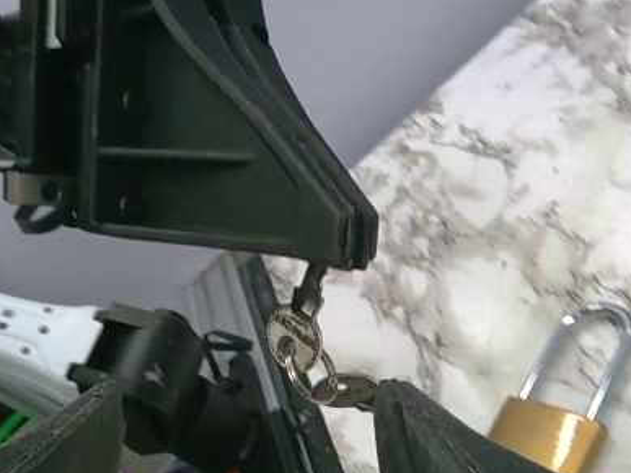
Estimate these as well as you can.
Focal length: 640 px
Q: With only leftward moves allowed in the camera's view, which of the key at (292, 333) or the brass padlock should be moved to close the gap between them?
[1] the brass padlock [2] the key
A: 1
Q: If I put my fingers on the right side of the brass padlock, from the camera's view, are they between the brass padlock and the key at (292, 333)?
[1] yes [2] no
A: 2
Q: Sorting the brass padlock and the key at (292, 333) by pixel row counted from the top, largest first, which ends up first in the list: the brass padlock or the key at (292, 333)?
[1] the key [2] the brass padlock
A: 2
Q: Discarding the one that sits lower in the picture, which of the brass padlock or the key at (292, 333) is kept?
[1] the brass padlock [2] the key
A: 2
